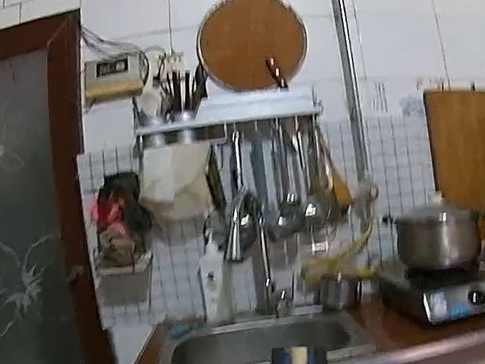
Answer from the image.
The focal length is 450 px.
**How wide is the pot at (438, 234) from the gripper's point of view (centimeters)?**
That'd be about 23.3 centimeters.

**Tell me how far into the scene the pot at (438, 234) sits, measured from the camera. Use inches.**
It's roughly 45.7 inches from the lens.

